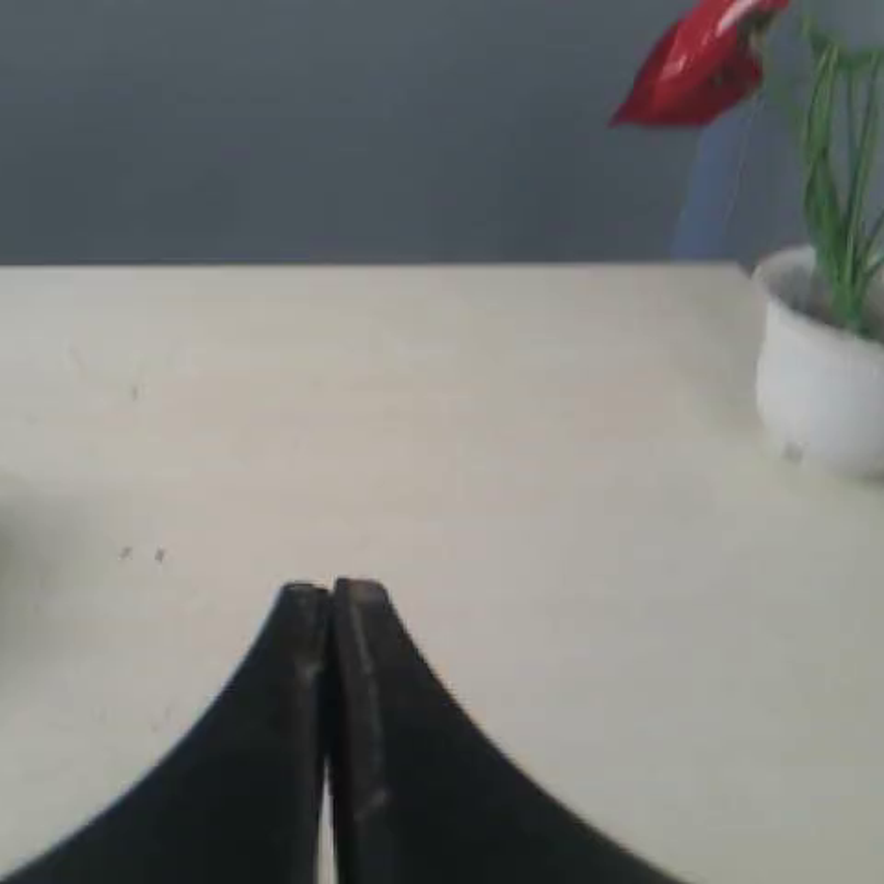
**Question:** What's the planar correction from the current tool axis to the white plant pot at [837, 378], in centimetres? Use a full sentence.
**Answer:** In gripper coordinates, pointing the fingers straight at the white plant pot at [837, 378] calls for a shift of 25.4cm to the right and 7.6cm down.

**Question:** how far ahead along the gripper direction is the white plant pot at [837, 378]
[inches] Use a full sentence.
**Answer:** The approach depth from the fingertips to the white plant pot at [837, 378] is about 12.9in.

